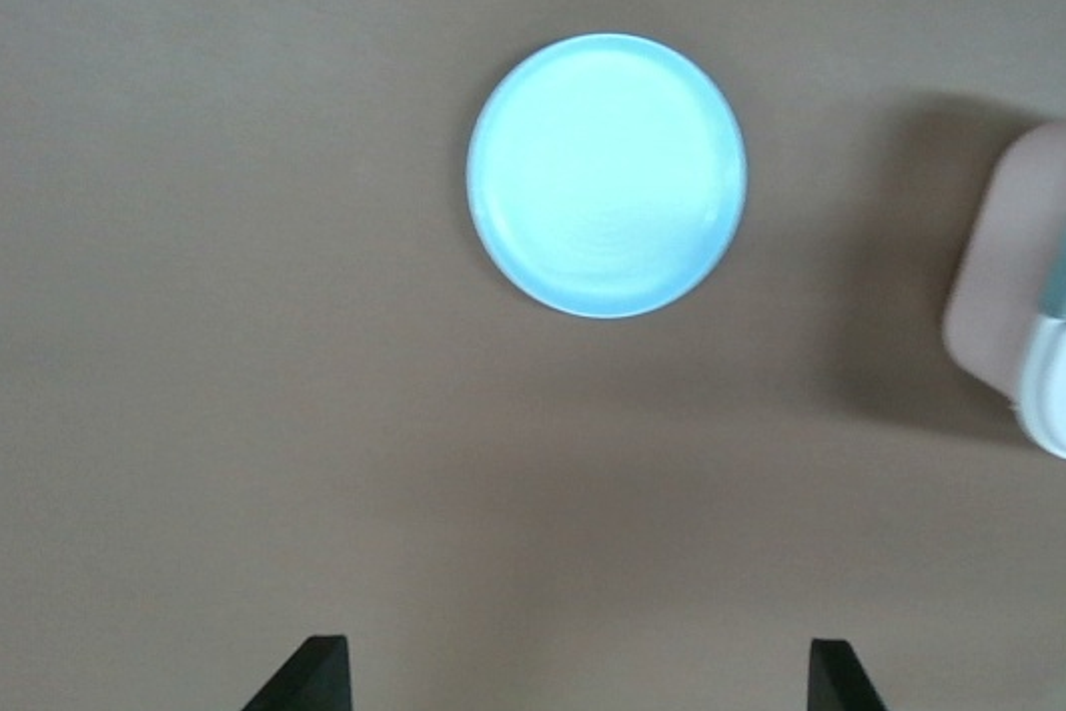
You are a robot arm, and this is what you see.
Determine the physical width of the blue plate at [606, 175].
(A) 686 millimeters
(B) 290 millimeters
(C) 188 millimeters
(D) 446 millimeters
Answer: C
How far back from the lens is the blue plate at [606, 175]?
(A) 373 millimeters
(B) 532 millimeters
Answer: B
